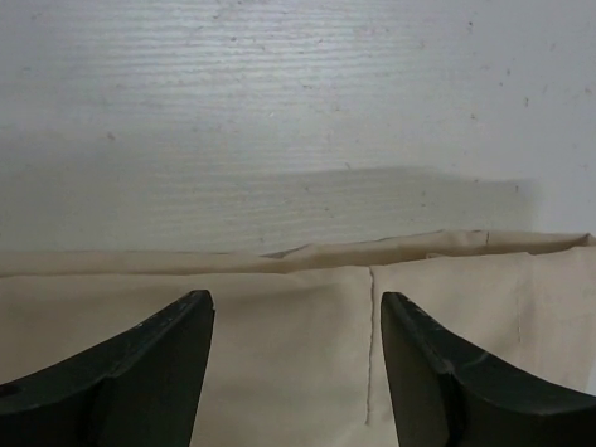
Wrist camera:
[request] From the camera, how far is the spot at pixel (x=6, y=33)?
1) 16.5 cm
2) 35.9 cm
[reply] 1
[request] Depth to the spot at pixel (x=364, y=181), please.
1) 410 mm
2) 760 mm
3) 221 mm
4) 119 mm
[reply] 3
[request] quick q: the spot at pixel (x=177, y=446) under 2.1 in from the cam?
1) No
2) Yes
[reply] 1
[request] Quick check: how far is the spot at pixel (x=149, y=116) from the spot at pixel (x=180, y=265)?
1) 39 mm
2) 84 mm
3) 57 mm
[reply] 3
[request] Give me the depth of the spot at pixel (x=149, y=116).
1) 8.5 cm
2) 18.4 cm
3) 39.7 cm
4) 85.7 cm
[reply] 2
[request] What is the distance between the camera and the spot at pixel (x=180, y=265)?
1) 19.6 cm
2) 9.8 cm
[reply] 1
